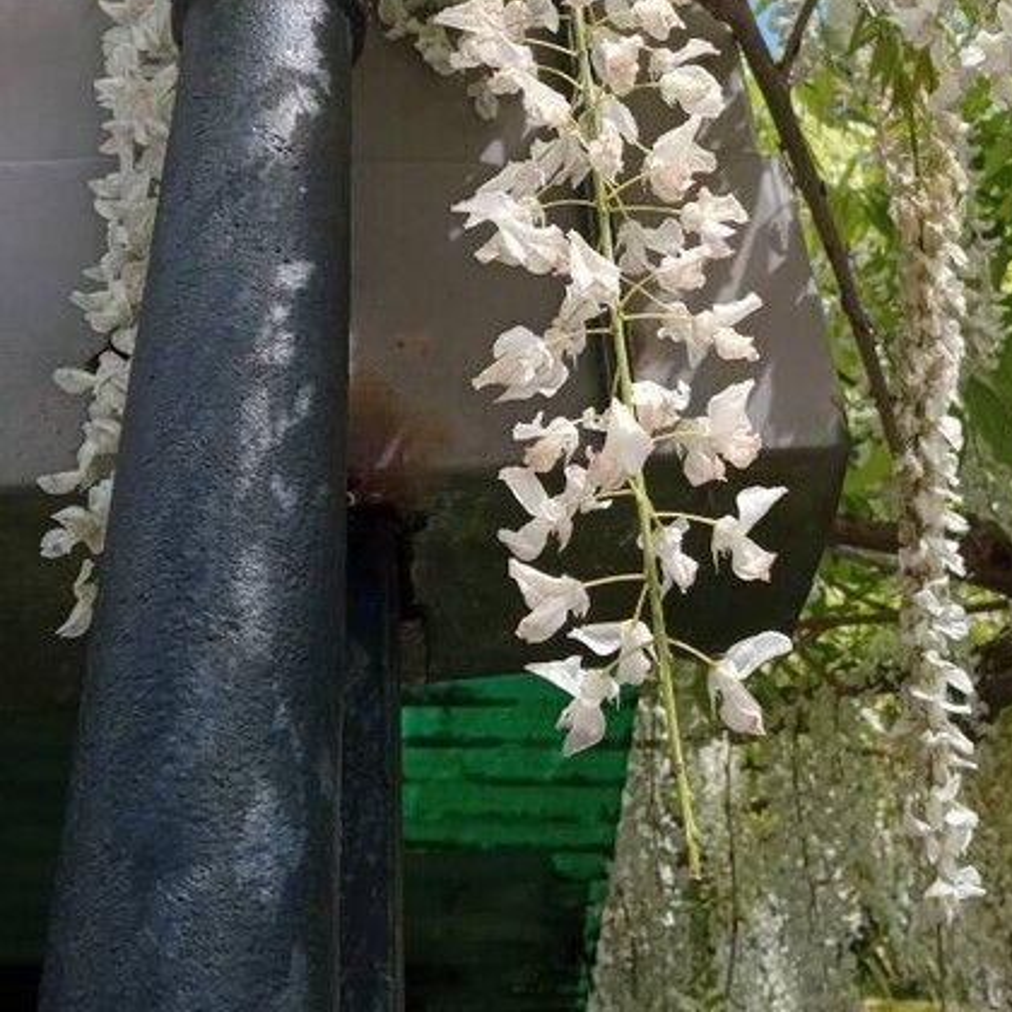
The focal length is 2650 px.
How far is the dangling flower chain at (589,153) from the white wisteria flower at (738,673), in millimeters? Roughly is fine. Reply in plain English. That's roughly 134mm.
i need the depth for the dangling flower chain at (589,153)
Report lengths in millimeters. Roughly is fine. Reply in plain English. Around 634mm.
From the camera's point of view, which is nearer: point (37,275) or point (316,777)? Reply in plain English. Point (316,777) is the nearer one.
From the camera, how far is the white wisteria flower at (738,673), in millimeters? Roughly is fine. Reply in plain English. Roughly 576mm.
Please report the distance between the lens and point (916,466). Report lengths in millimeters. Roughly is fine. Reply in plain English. About 767mm from the camera.
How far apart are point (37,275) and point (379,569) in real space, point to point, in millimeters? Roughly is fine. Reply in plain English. About 156mm apart.
